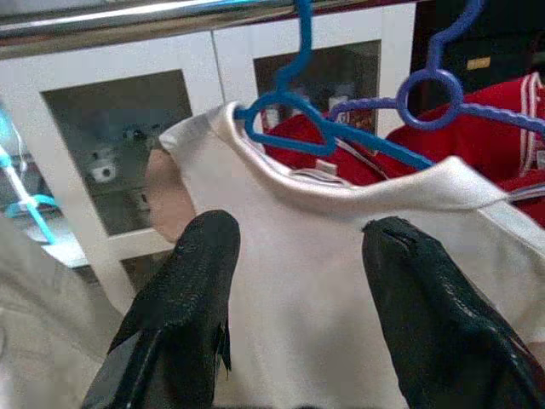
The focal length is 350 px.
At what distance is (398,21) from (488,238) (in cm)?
58.4

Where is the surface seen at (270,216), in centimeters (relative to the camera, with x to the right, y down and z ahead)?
(-0.7, 0.9, 25.9)

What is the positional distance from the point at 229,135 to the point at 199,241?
0.180 meters

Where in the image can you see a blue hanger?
(298, 115)

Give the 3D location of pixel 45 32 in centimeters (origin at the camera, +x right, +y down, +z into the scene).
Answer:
(-11.8, -8.7, 17.2)

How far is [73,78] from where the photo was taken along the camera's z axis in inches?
22.03

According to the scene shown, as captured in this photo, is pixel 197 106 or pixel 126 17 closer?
pixel 126 17

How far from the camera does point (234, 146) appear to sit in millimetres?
250

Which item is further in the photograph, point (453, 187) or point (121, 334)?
point (453, 187)

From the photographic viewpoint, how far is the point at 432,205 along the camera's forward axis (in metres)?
0.167

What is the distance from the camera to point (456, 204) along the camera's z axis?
0.162 m

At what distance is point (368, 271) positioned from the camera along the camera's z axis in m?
0.103

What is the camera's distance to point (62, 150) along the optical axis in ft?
2.042

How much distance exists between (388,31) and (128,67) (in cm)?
46.4

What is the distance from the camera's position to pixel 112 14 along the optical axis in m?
0.172

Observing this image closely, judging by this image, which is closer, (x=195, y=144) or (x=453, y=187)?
(x=453, y=187)

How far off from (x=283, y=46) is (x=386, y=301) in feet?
1.942

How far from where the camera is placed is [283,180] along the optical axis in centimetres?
22.6
